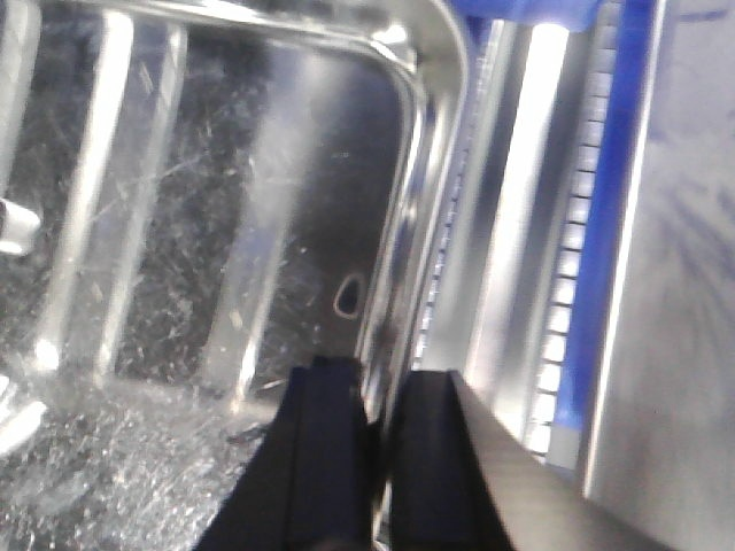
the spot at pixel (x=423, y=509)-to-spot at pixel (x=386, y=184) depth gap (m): 0.102
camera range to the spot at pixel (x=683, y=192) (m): 0.220
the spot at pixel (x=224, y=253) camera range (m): 0.188
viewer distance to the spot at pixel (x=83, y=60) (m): 0.191
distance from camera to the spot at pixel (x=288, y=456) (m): 0.084
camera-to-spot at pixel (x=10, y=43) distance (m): 0.189
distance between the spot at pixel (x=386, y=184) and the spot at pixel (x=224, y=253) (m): 0.058
